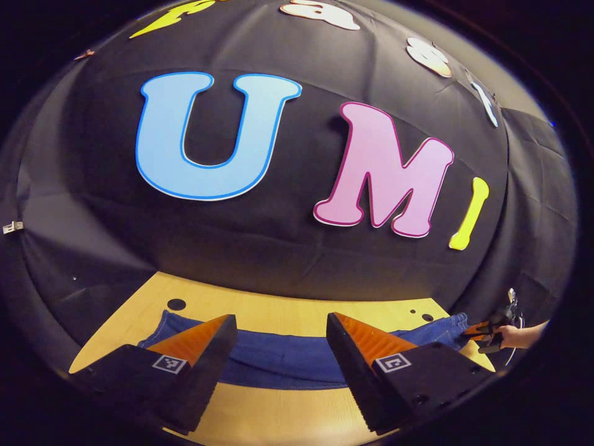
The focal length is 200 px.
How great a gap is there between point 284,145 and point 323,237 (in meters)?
0.235

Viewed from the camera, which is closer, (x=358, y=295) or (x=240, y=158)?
(x=240, y=158)

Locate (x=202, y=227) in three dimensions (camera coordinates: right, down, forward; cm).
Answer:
(-20.7, 1.1, 39.9)

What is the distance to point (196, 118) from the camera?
0.278 m

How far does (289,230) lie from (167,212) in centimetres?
27.4

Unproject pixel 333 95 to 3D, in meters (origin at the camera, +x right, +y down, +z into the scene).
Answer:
(0.074, -0.275, 0.298)

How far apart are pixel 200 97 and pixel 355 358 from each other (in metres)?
0.440

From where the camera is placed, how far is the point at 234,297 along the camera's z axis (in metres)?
0.509

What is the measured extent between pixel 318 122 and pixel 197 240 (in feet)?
1.268

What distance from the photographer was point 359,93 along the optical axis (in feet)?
0.984

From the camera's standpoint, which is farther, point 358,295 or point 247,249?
point 358,295

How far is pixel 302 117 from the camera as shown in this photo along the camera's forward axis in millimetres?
312

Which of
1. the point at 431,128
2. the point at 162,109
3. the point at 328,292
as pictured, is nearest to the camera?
the point at 162,109

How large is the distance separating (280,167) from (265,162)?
2.9 cm

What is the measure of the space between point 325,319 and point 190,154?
22.03 inches

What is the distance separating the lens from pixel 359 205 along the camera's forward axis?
402 millimetres

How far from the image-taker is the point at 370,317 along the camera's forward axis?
0.520m

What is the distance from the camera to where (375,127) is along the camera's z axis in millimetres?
329

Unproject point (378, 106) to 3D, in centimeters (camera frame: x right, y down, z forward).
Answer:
(17.3, -26.9, 31.5)

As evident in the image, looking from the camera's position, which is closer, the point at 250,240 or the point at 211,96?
the point at 211,96

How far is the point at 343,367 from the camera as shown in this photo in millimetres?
88

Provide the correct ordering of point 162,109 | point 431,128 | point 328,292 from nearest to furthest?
point 162,109 → point 431,128 → point 328,292

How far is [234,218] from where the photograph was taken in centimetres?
39.2
